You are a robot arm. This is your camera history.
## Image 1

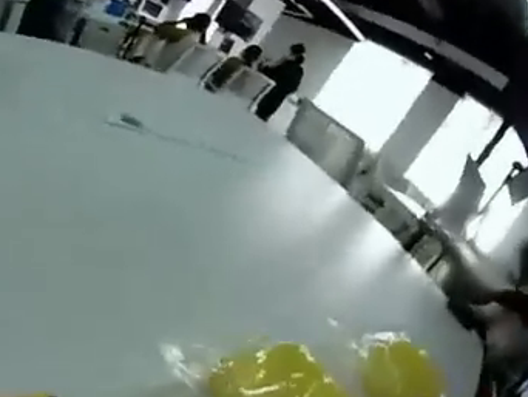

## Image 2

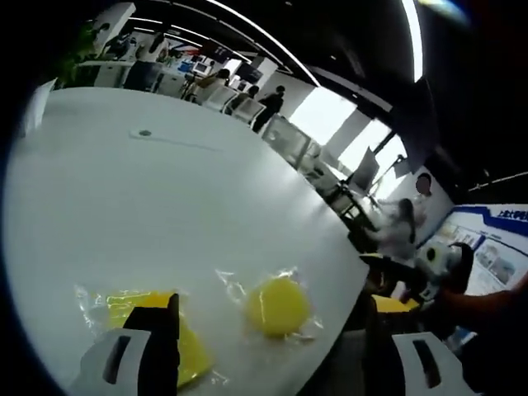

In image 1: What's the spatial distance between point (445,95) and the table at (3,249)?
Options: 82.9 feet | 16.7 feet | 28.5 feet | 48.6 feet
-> 16.7 feet
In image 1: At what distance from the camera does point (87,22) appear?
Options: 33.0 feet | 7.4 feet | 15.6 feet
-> 7.4 feet
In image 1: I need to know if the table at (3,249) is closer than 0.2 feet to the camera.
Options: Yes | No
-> No
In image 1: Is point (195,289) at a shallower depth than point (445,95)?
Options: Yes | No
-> Yes
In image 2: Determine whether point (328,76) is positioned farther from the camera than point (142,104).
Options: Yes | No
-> Yes
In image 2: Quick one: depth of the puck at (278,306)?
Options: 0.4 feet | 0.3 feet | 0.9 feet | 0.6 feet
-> 0.6 feet
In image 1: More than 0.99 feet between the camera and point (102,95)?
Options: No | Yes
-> Yes
